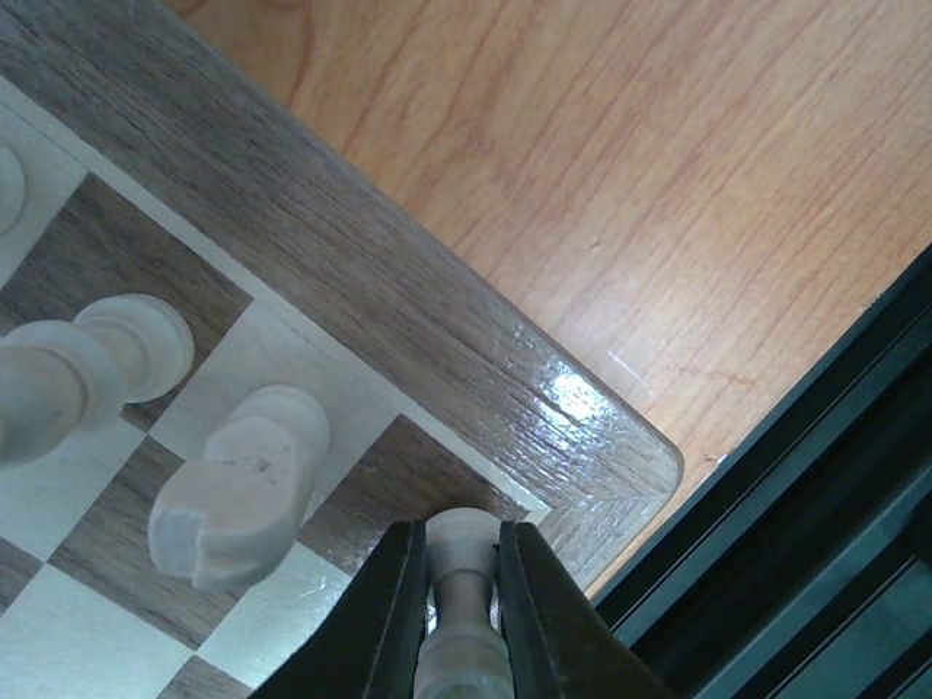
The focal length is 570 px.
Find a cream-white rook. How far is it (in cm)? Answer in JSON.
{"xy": [69, 374], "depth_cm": 6.3}
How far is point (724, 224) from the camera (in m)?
0.122
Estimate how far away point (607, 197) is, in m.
0.119
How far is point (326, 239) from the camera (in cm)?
9.1
